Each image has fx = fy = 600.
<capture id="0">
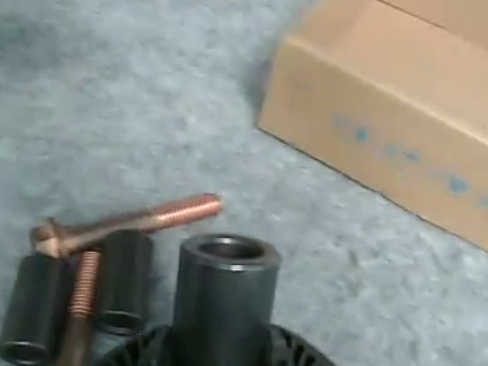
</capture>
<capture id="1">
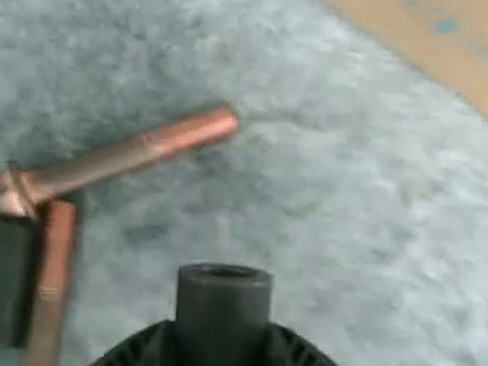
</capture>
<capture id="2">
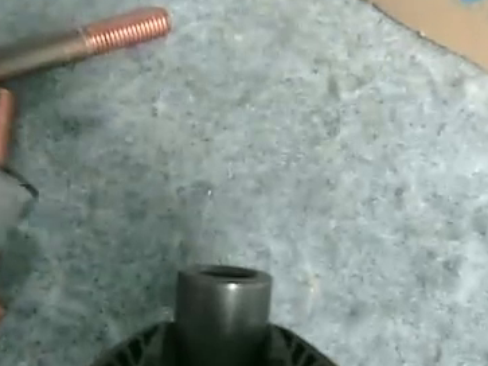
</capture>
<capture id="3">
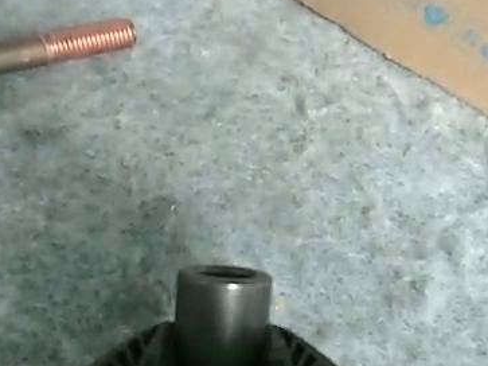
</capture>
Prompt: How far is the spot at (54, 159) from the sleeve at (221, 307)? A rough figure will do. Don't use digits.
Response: Three inches

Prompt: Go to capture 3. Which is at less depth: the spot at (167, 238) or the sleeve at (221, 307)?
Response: The sleeve at (221, 307)

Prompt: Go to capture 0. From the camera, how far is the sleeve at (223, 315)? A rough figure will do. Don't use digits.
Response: Four inches

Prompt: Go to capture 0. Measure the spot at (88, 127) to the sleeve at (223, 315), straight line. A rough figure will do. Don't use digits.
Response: Seven inches

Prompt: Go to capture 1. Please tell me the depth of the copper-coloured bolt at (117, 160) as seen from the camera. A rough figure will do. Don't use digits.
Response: Seven inches

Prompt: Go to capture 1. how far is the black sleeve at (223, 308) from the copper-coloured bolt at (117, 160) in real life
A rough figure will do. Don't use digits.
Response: Three inches

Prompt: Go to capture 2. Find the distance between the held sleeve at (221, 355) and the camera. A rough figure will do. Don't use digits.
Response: Four inches

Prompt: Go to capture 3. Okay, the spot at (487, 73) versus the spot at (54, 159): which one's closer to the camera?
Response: The spot at (54, 159)

